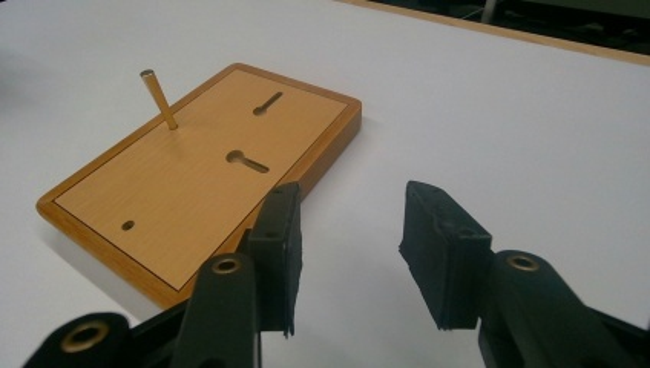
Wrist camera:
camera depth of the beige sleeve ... Can't see any beige sleeve
